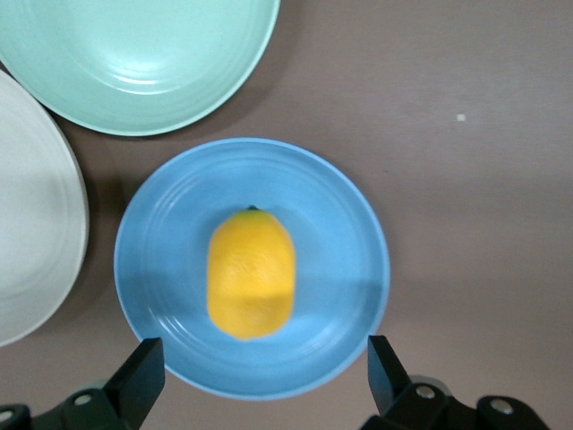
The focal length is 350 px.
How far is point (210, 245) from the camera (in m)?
0.228
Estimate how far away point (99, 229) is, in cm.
27.3
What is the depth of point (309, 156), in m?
0.227
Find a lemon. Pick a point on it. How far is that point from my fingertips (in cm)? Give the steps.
Where the fingertips would meet: at (265, 342), depth ~ 16.4 cm
Lemon: at (252, 264), depth ~ 21.2 cm
Forward = object depth - fingertip depth = 21.2 - 16.4 = 4.8 cm
Right of the fingertips ~ -1.2 cm
Down from the fingertips ~ -3.0 cm
Distance = sqrt(forward**2 + right**2 + down**2) = sqrt(4.8**2 + (-1.2)**2 + (-3.0)**2) = 5.8 cm
